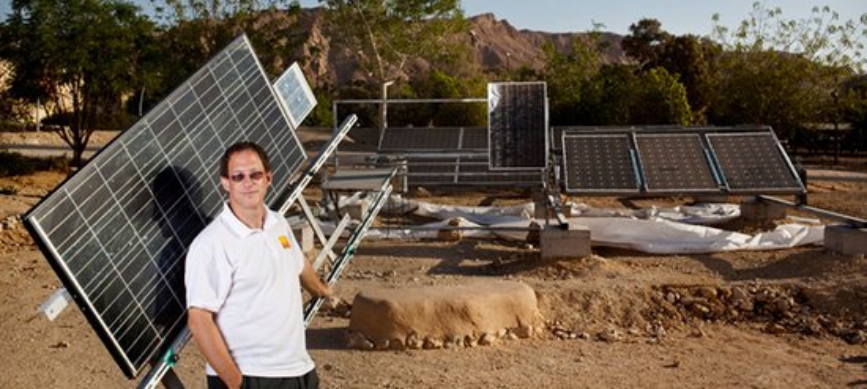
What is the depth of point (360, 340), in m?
8.699
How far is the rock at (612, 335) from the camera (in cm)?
928.1
